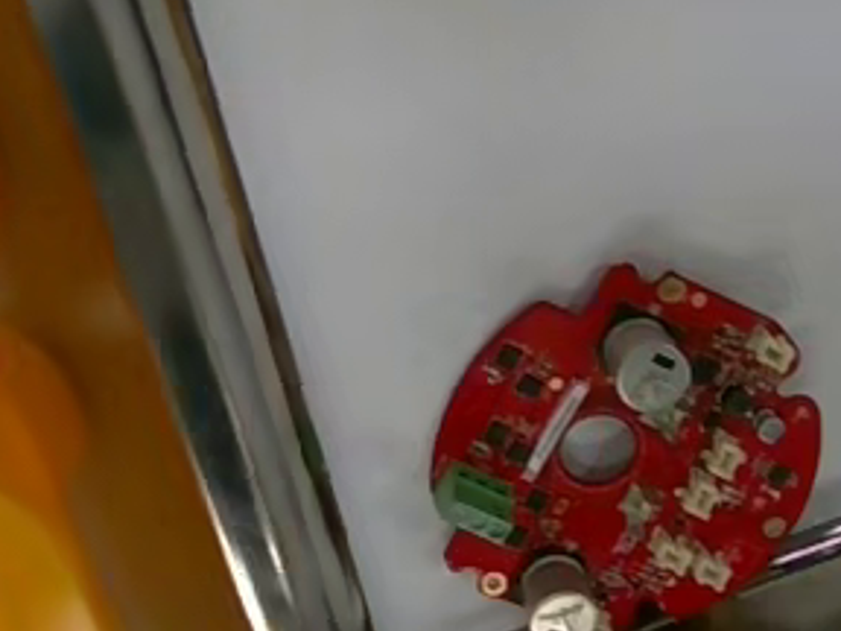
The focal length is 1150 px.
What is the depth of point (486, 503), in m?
0.264
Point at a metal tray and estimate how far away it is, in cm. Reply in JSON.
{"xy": [150, 144], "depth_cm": 20.1}
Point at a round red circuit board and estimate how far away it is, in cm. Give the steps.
Location: (629, 492)
Edges: (439, 515), (790, 395)
Size in pixels = √((790 - 439)² + (515 - 395)²) = 371 px
Real size ≈ 8.6 cm
Distance = focal length × real size / size in pixels = 1150 × 8.6 / 371 = 26.7 cm
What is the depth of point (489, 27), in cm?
23.5
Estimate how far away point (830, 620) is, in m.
0.280
